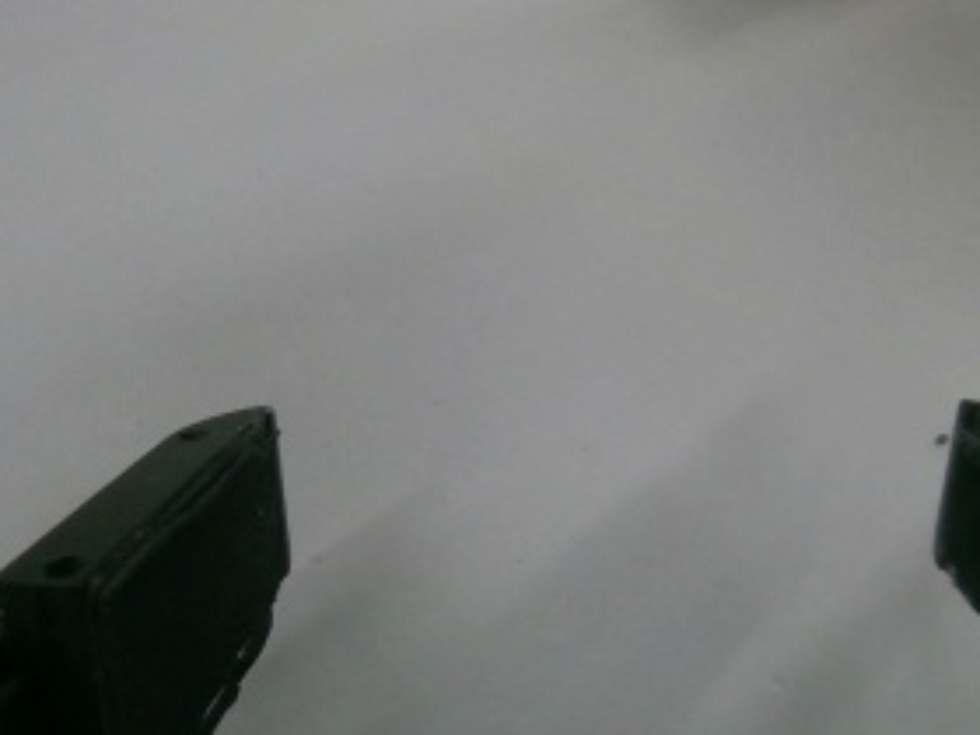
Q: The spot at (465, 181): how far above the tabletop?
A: 0.0 centimetres
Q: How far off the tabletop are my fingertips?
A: 1.8 centimetres
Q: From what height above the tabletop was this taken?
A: 11.9 centimetres
